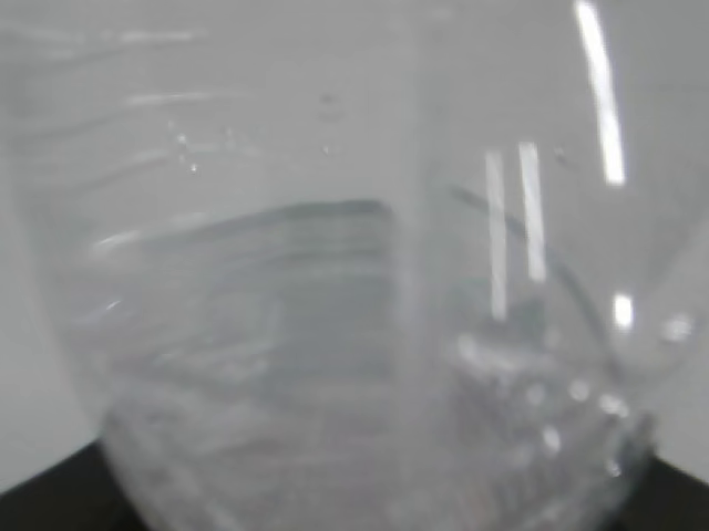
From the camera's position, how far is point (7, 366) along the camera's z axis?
1.180 feet

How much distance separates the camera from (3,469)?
13.32 inches

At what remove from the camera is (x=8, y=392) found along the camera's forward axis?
0.354 metres
